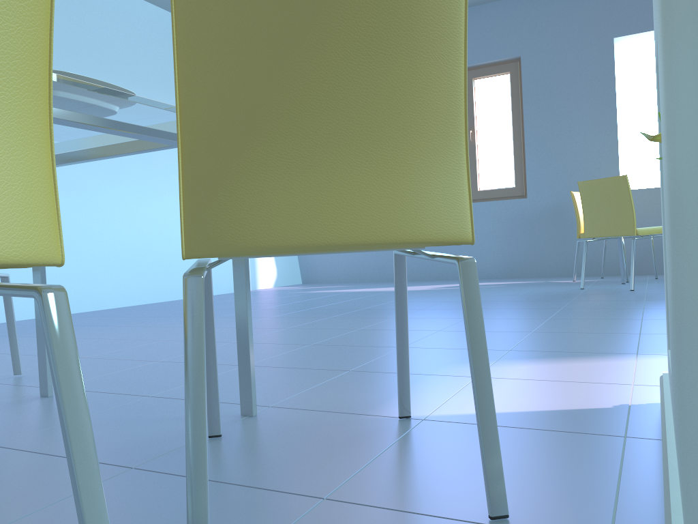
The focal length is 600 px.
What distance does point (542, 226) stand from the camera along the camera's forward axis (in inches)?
210

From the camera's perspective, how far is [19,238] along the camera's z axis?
1.54ft

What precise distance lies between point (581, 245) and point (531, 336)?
3.40 meters

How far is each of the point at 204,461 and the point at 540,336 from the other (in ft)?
5.40

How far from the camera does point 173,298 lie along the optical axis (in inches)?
192

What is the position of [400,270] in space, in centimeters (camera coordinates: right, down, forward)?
(10, 2, 114)

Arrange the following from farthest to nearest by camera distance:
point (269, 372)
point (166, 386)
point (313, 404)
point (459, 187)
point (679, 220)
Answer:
point (269, 372) > point (166, 386) > point (313, 404) > point (459, 187) > point (679, 220)

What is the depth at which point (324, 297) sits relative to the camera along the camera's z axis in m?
4.35

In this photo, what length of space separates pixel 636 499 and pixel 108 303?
4153 millimetres

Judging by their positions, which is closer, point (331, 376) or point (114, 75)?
point (331, 376)

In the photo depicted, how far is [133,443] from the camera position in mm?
1104

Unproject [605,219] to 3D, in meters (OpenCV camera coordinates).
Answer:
(1.61, -0.27, 3.80)

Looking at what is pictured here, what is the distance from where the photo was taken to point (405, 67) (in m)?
0.72

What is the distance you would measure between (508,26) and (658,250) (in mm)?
2339

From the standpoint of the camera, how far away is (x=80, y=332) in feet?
9.63

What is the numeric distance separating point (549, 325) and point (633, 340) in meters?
0.45

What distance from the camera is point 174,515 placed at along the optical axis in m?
0.78

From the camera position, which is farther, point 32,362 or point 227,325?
point 227,325

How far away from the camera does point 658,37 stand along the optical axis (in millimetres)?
792

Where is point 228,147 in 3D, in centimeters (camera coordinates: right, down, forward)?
(-14, -13, 70)

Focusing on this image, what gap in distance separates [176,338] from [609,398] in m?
1.82

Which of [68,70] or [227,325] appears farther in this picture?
[68,70]

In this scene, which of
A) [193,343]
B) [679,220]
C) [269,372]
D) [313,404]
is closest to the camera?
[679,220]
